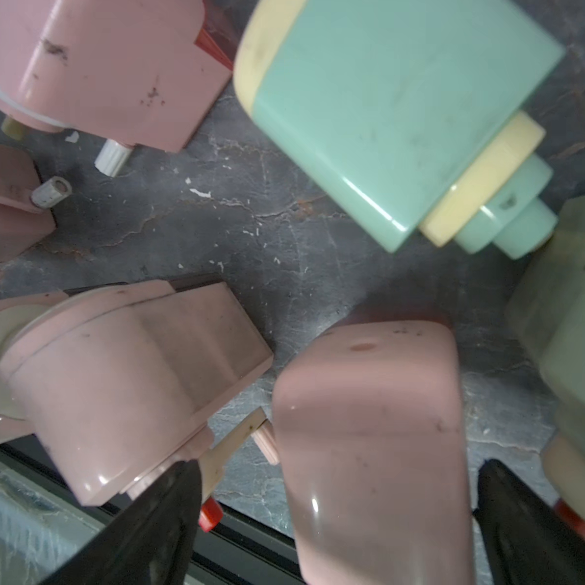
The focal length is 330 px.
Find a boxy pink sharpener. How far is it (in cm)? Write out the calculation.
Position in the image: (371, 430)
Edge pixels: (281, 464), (465, 450)
Span in the image = sqrt((465 - 281)^2 + (464 - 450)^2) = 185 px
Real span: about 4.9 cm
Depth = focal length * real span / span in the image = 330 * 4.9 / 185 = 8.7 cm
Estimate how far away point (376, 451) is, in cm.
8.3
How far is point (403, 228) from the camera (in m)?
0.08
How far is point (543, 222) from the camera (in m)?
0.08
